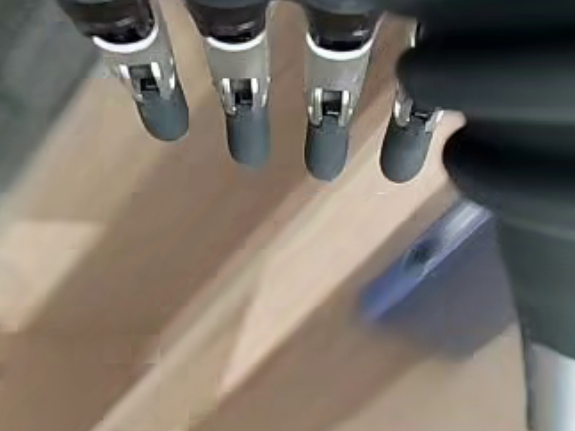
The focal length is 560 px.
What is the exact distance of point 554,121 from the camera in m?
0.057

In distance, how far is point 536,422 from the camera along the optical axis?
7.3 centimetres

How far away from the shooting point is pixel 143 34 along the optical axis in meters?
0.139

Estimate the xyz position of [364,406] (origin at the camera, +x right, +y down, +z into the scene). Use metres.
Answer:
(0.090, 0.227, 0.638)

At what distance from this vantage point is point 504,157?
0.064 metres

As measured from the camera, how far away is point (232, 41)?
0.477ft

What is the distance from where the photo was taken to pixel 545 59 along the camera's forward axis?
2.11 inches

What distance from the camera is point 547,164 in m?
0.060

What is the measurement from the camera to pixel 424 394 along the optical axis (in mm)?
611

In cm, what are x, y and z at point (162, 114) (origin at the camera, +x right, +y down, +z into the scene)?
(-3.8, -2.9, 17.4)

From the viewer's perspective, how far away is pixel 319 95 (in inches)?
6.76

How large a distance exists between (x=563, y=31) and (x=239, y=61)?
0.109 metres

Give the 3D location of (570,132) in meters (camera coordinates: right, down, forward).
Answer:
(0.028, -0.008, 0.058)
